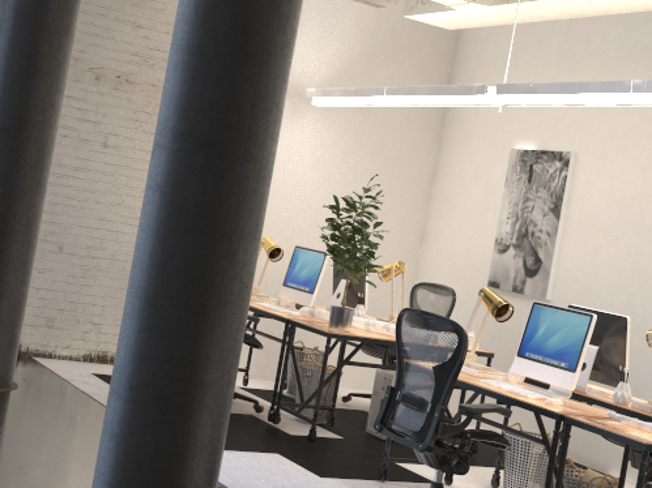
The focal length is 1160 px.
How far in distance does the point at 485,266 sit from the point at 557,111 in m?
1.47

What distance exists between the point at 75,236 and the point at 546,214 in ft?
12.4

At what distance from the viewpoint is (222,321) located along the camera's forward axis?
15.7 ft

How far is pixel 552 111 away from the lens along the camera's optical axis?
956cm

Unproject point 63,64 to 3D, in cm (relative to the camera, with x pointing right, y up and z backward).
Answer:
(-173, 118, -751)

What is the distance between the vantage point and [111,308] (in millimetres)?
9310

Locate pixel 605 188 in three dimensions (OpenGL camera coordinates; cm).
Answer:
(212, 43, -894)

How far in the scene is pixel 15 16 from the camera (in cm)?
733

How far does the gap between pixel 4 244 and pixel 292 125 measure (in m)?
3.32

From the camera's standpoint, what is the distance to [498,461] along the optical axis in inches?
287

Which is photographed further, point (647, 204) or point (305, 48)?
point (305, 48)

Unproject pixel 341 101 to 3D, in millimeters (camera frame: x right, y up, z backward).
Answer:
(124, 1151, -9287)

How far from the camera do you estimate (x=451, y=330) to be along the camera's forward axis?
574 centimetres

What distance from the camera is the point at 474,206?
1023 cm

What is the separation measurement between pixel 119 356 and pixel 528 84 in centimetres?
356

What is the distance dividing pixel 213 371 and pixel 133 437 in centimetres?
42

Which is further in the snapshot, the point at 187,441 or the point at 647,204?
the point at 647,204

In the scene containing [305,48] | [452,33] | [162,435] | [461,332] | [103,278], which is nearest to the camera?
[162,435]

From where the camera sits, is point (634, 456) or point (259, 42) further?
point (634, 456)

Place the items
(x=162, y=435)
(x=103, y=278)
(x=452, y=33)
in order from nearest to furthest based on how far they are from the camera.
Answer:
(x=162, y=435) → (x=103, y=278) → (x=452, y=33)

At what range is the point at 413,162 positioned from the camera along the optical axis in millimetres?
10678

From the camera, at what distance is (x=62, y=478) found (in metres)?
5.58

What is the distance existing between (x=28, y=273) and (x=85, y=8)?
2462 millimetres
